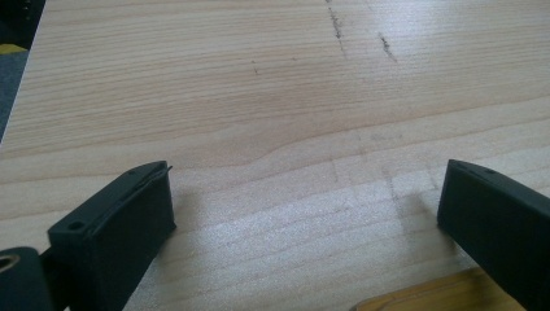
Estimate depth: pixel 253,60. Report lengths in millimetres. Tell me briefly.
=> Estimated at 131 millimeters.
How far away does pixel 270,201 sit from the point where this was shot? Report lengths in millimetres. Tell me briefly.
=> Estimated at 100 millimeters.
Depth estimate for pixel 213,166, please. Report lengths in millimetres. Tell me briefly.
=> It's about 107 millimeters away.
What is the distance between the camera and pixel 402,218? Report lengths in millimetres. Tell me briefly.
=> Roughly 97 millimeters.
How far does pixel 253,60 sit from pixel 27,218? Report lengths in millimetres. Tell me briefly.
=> My estimate is 107 millimeters.
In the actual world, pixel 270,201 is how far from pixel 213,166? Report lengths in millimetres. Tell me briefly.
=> Estimated: 26 millimeters.
